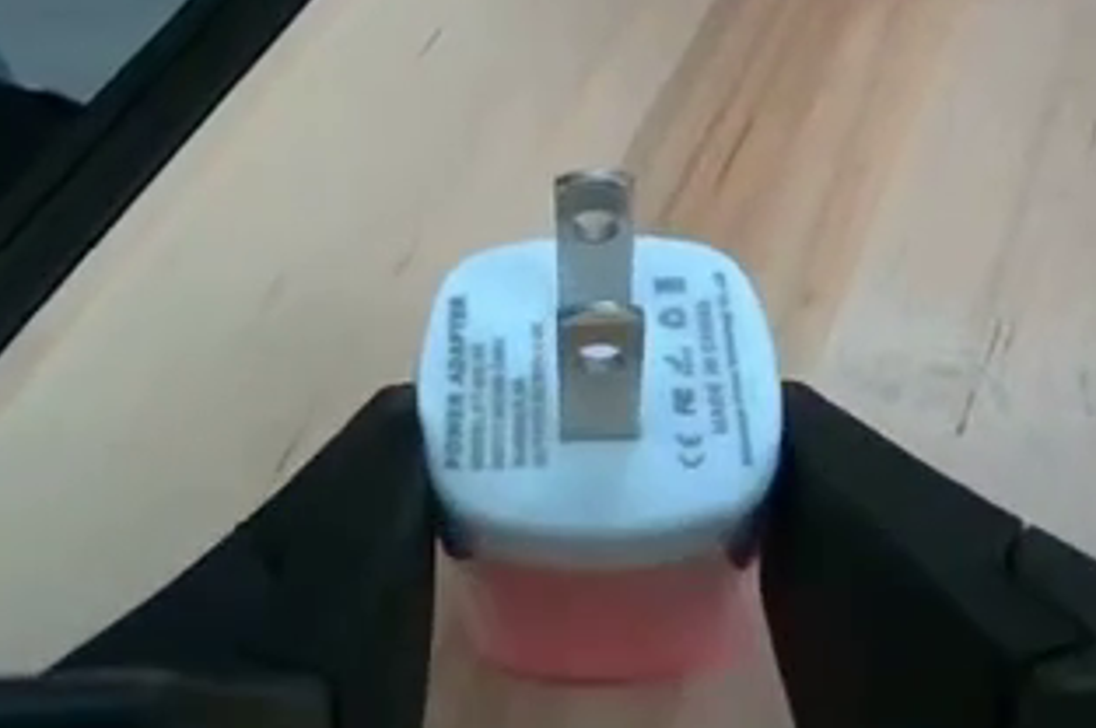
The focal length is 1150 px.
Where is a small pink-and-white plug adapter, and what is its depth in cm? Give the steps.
Position in the image: (600, 421)
Edges: (421, 427), (779, 427)
Size in the image = 779 - 421 = 358 px
Real size ≈ 2.9 cm
Depth = focal length × real size / size in the image = 1150 × 2.9 / 358 = 9.3 cm
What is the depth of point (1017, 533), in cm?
7.4
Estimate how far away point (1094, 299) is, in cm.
13.4
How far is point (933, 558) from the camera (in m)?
0.070
